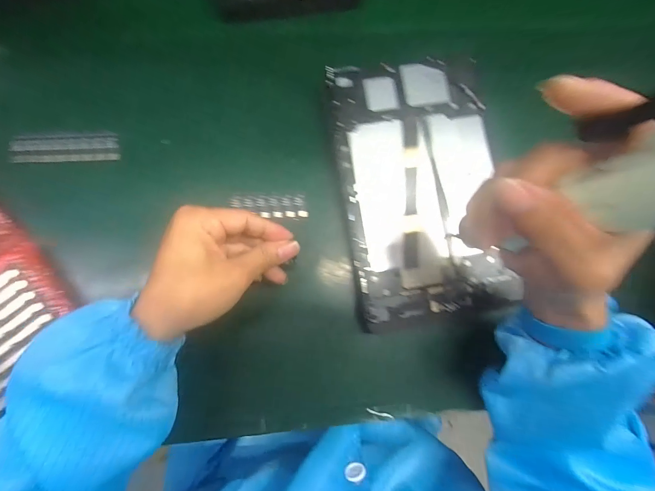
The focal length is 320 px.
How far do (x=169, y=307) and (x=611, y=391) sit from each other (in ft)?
0.918

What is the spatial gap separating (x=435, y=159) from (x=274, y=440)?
345 mm

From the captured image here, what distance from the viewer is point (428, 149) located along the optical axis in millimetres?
300

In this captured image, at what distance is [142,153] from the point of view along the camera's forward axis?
37.8 cm

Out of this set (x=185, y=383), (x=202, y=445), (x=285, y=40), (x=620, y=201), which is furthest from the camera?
(x=202, y=445)

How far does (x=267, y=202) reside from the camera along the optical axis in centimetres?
31.0

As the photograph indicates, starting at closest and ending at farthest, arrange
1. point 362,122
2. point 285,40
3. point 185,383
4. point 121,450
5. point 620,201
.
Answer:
point 620,201, point 121,450, point 185,383, point 362,122, point 285,40

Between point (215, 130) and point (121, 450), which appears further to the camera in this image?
point (215, 130)

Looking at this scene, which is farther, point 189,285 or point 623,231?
point 189,285

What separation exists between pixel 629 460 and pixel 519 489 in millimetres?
81

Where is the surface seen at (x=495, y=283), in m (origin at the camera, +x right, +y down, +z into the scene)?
(0.148, 0.033, 0.278)

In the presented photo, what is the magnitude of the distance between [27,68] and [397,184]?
0.377 meters

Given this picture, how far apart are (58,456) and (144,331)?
0.082m

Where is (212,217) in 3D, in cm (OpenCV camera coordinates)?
(-7.8, -1.9, 21.5)

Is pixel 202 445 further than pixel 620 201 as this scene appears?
Yes

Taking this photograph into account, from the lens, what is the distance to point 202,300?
0.201 m

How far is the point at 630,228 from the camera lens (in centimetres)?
13.1

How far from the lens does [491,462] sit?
28.2 cm

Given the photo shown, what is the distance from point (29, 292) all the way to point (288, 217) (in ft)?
0.750

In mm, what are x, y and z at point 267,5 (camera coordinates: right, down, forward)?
(-64, -256, 337)

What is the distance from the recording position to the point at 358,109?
0.298m

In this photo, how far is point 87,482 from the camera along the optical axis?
18.8 cm

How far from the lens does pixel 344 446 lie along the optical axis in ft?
1.056
